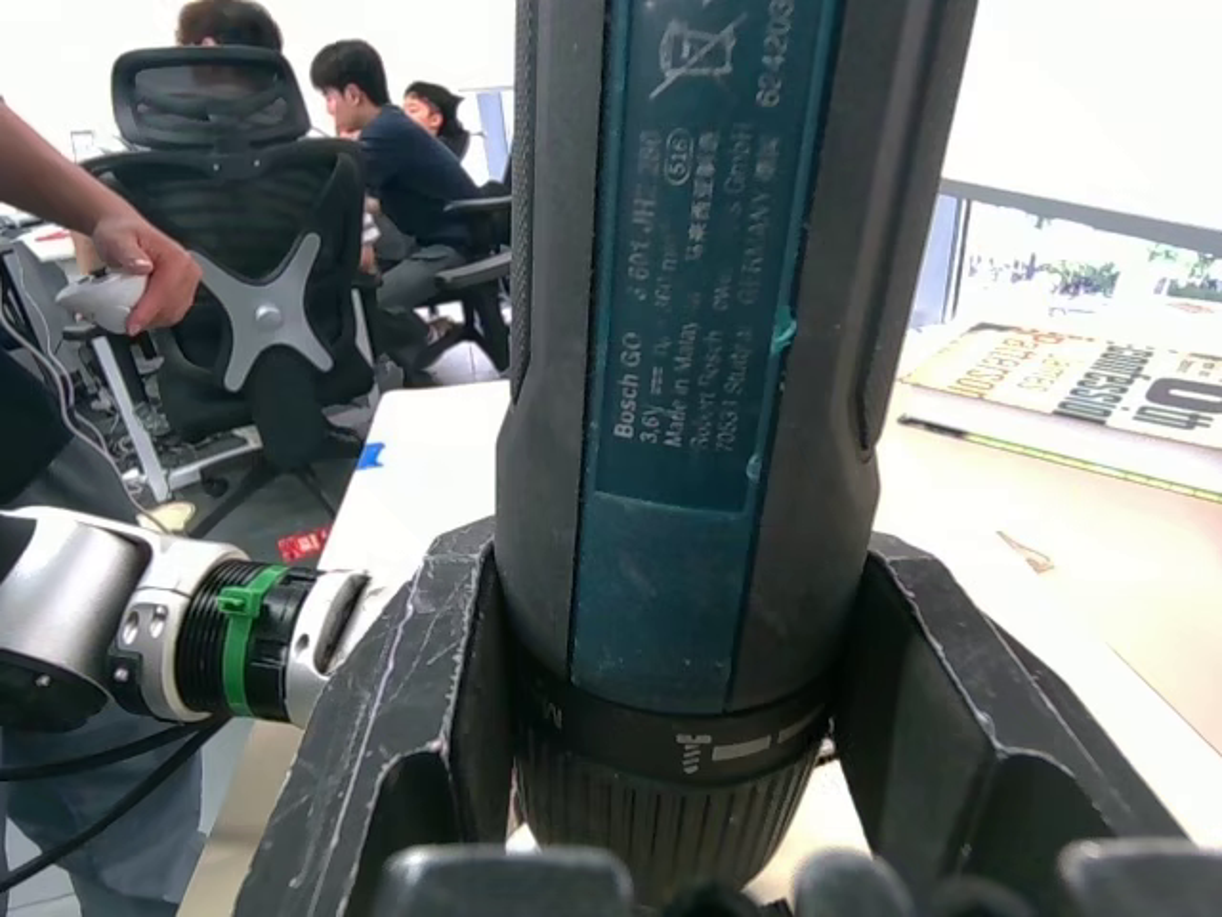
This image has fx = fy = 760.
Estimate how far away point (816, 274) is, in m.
0.058
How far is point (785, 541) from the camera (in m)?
0.064
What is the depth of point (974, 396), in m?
0.510
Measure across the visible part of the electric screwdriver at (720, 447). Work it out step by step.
Real size ≈ 3.2 cm
Edge pixels: (501, 437), (873, 454)
Apparent size = √((873 - 501)² + (454 - 437)²) = 372 px
